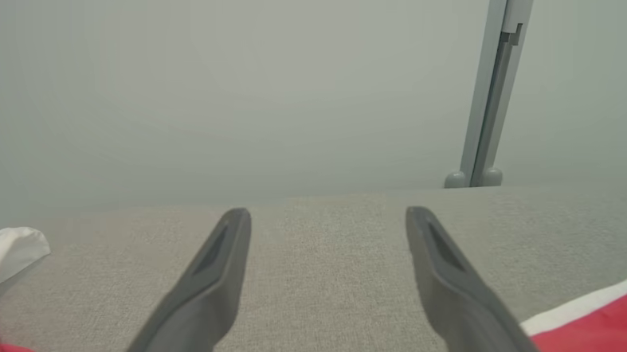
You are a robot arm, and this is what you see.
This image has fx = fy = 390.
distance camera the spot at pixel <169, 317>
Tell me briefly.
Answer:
70 mm.
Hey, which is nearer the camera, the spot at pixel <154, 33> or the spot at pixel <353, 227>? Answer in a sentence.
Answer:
It looks like the spot at pixel <353, 227> is nearer.
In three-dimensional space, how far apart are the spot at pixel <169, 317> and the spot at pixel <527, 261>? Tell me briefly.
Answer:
Around 303 mm, point to point.
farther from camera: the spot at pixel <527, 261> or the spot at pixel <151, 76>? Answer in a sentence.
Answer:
The spot at pixel <151, 76> is the farther one.
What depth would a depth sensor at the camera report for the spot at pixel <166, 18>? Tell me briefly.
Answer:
Estimated at 574 mm.
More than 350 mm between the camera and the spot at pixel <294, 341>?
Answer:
nope
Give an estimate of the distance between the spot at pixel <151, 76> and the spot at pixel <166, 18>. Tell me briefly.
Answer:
Looks like 89 mm.
